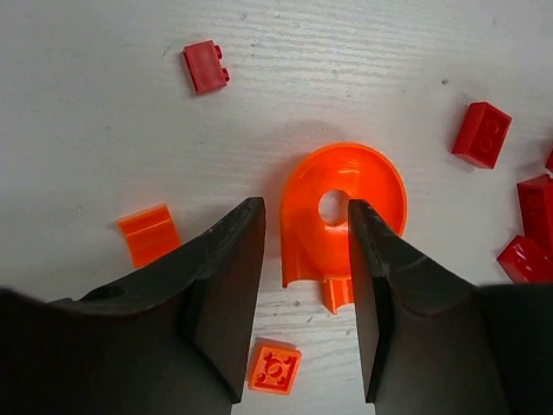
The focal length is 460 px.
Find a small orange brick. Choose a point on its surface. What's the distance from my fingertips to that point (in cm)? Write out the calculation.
Where the fingertips would meet: at (312, 209), depth ≈ 14.9 cm
Small orange brick: at (276, 363), depth ≈ 16.7 cm
Forward = object depth − fingertip depth = 16.7 − 14.9 = 1.8 cm
Right of the fingertips ≈ -1.4 cm
Down from the fingertips ≈ 5.8 cm
Total distance = √(forward² + right² + down²) = √(1.8² + (-1.4)² + 5.8²) = 6.2 cm
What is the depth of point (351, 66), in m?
0.178
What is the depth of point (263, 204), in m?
0.157
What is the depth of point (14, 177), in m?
0.139
